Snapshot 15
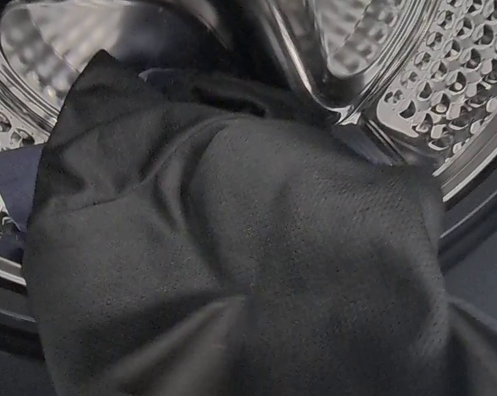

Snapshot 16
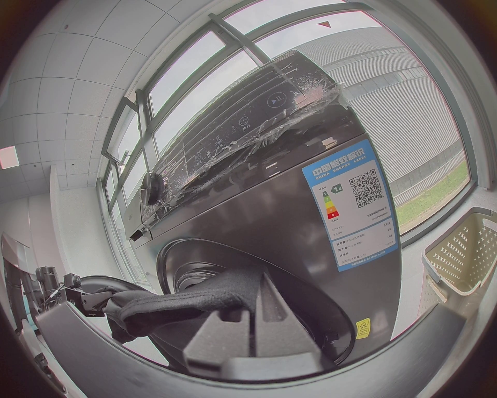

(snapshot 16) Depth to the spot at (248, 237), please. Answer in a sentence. The spot at (248, 237) is at a depth of 14.6 centimetres.
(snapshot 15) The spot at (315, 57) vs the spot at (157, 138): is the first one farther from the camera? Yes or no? Yes.
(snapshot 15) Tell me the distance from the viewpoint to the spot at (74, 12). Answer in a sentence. The camera's distance to the spot at (74, 12) comes out to 22.3 centimetres.
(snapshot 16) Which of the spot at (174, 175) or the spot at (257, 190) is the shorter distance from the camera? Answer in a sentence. Between the spot at (174, 175) and the spot at (257, 190), the one more in the foreground is the spot at (257, 190).
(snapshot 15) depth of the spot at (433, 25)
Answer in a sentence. Looking through the camera, the spot at (433, 25) is about 24.7 centimetres away.
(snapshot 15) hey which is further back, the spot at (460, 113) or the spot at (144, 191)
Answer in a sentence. Looking at the spot at (460, 113) and the spot at (144, 191), the one further back is the spot at (460, 113).
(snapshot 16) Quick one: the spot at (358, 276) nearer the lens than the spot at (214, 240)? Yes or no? Yes.
